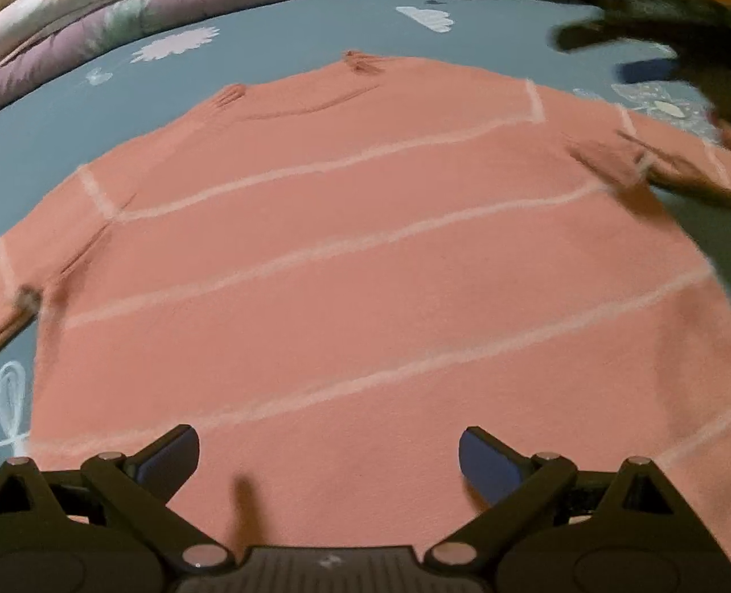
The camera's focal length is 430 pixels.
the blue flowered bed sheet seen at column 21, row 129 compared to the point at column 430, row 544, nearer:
The point at column 430, row 544
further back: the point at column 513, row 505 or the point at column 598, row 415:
The point at column 598, row 415
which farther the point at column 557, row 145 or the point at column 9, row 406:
The point at column 557, row 145
